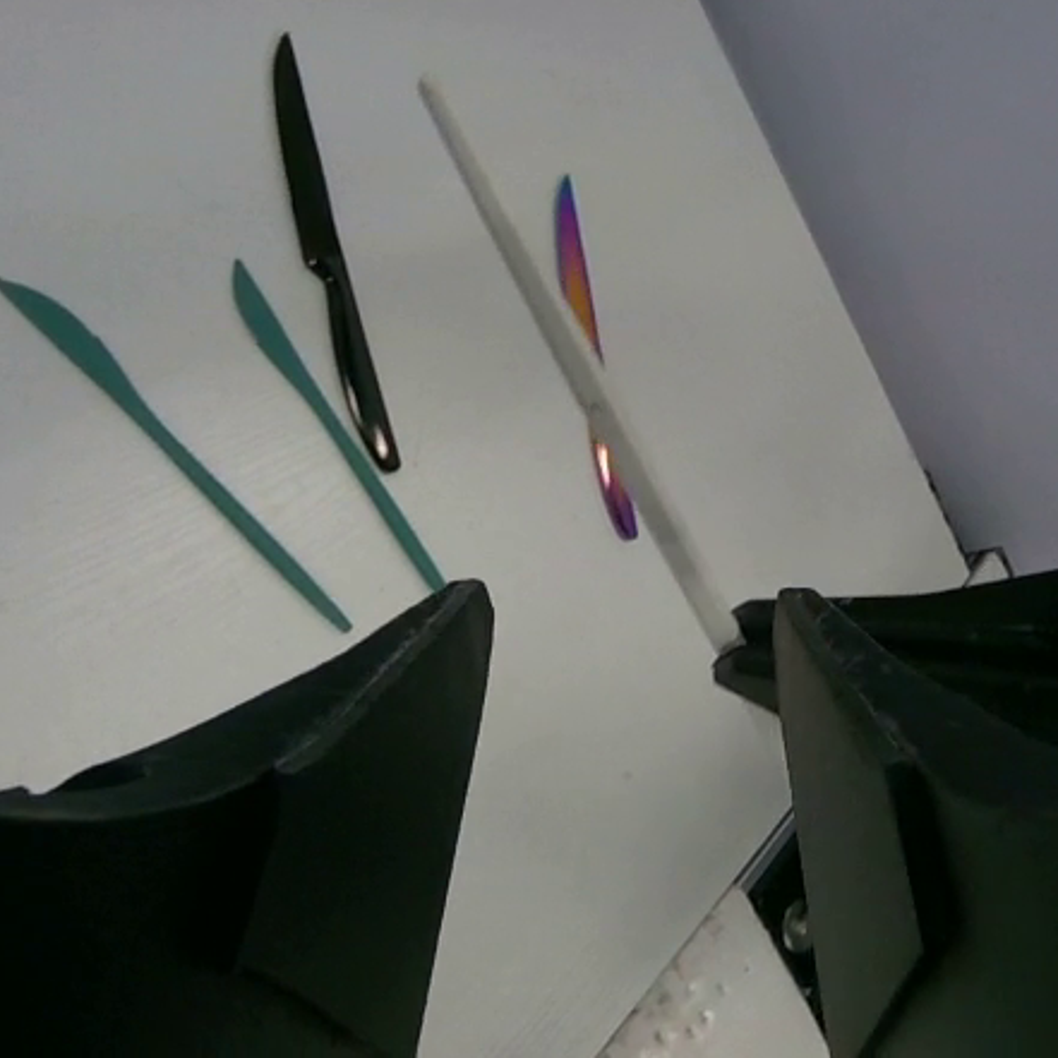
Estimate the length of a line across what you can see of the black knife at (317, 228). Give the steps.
True span ≈ 19.8 cm
Opposite edges: (273, 59), (380, 468)
Span in pixels = √((380 − 273)² + (468 − 59)²) = 423 px
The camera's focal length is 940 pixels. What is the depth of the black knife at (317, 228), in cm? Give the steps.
Depth = focal length × true span ÷ span in pixels = 940 × 19.8 ÷ 423 = 44.0 cm
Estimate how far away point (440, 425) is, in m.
0.457
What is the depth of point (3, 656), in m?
0.323
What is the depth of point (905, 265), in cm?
72.0
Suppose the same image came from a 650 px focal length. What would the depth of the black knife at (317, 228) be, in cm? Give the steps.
Depth = focal length × true span ÷ span in pixels = 650 × 19.8 ÷ 423 = 30.4 cm
